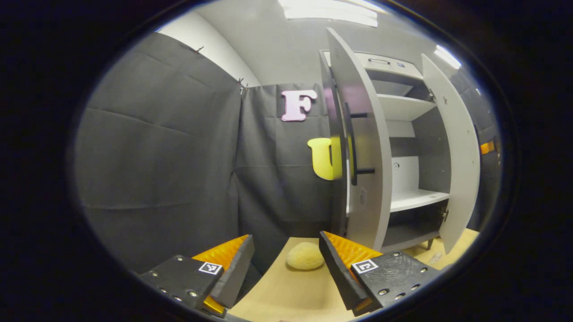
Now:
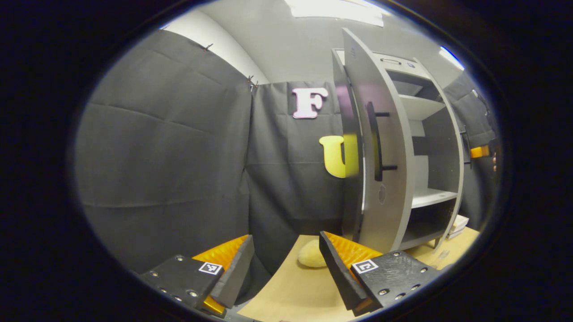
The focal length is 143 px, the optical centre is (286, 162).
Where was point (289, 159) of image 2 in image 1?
[277, 162]
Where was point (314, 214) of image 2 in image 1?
[303, 216]
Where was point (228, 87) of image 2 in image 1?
[217, 90]
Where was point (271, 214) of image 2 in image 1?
[260, 217]
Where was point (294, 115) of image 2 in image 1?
[283, 118]
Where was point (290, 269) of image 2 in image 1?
[279, 271]
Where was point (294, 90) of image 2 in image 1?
[283, 93]
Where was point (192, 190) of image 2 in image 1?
[181, 193]
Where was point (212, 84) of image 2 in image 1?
[202, 87]
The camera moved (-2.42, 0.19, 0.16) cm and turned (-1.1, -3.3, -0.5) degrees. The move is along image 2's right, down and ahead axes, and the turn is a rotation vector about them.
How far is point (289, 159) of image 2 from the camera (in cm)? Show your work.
In image 1: (277, 162)
Lens distortion: small
With the camera's turn undone = (277, 162) rotated by (1.1, 3.3, 0.5) degrees = (285, 159)
Shift in x = 285 - 289 = -4 px, too small to triangulate
Depth by eye ≈ 100.7 cm
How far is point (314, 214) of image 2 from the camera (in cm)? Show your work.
In image 1: (303, 216)
Lens distortion: too large to triangulate
Depth by eye ≈ 90.7 cm
